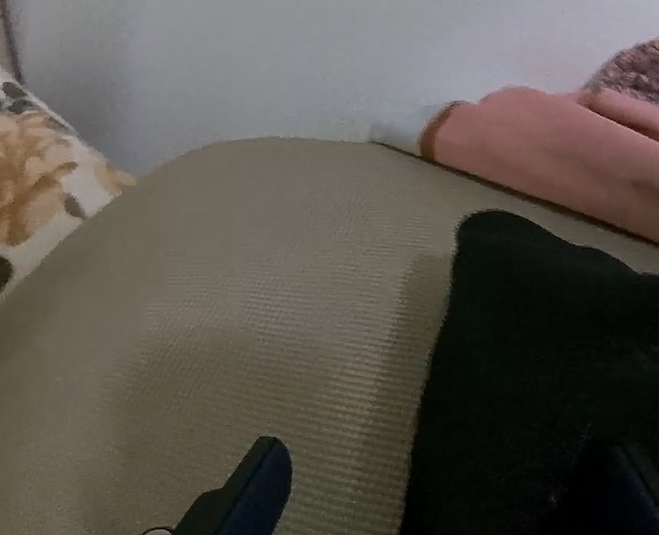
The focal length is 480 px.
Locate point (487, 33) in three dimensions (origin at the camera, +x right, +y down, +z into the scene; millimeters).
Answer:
(124, -205, 360)

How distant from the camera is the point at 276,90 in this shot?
48.2 centimetres

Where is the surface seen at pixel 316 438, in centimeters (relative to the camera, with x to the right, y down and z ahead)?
(-0.6, 5.8, 15.8)

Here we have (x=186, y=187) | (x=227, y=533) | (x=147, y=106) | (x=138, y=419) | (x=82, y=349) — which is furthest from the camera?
(x=147, y=106)

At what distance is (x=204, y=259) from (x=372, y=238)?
0.09m

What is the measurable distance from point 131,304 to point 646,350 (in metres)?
0.24

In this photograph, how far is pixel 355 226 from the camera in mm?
263

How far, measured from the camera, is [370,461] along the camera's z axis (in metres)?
0.15

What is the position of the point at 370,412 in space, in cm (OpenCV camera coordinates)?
(1.4, 5.1, 16.3)

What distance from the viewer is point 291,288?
0.23 meters

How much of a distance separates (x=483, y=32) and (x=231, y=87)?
0.28m

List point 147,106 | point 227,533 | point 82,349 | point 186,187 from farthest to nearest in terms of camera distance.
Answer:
1. point 147,106
2. point 186,187
3. point 82,349
4. point 227,533

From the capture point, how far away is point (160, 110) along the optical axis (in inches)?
22.21

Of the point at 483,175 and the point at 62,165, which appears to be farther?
the point at 62,165

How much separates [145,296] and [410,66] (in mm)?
308

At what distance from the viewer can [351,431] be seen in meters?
0.16

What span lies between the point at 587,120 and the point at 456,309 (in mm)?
146

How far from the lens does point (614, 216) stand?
8.64 inches

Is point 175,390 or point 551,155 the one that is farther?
point 551,155

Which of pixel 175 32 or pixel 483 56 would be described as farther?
pixel 175 32

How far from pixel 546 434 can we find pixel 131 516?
0.14 metres

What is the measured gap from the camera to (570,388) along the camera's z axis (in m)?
0.13

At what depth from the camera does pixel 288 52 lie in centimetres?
45.2
